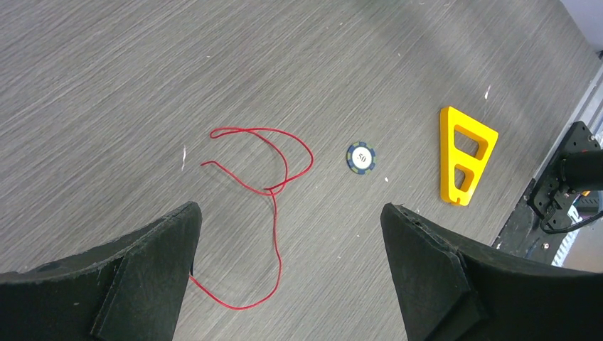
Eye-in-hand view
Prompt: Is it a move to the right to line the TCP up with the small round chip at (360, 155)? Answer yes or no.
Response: Yes

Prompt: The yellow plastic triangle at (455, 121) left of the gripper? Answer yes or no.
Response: No

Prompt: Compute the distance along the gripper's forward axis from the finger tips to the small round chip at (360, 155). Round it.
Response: ~18 centimetres

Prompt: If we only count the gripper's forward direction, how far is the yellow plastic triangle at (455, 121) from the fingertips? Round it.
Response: ~24 centimetres

